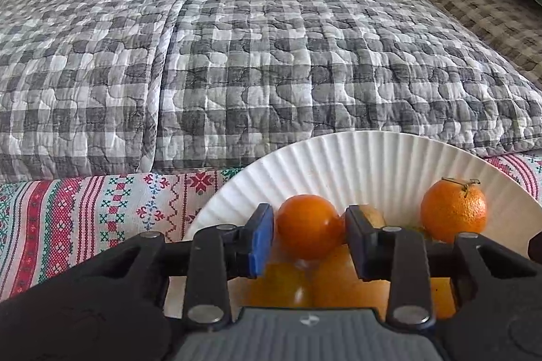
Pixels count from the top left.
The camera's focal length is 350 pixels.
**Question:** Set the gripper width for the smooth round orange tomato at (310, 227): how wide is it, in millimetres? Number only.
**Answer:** 31

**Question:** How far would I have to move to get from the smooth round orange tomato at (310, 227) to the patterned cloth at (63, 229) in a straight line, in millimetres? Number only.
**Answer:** 162

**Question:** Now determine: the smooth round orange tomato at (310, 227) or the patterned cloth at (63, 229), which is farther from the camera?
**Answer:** patterned cloth

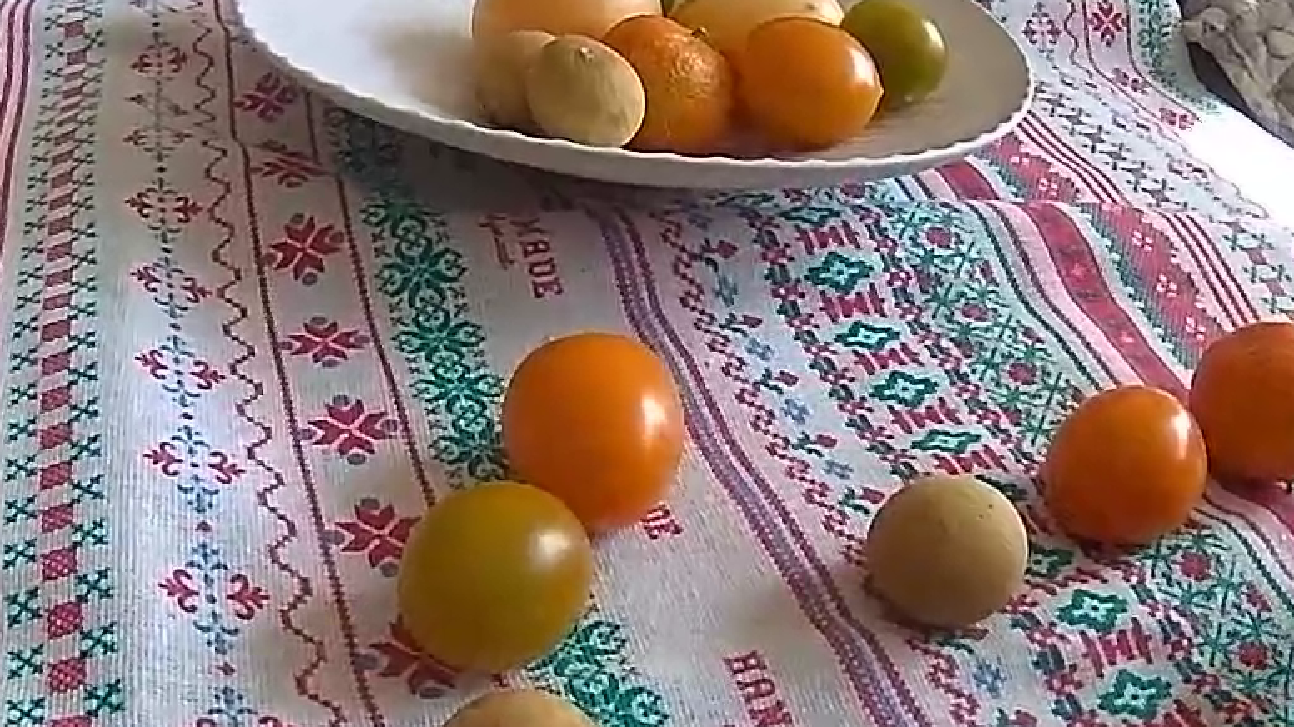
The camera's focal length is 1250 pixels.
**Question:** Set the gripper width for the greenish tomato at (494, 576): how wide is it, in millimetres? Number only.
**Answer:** 30

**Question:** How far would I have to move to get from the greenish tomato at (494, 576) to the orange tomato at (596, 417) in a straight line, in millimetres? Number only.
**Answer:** 40

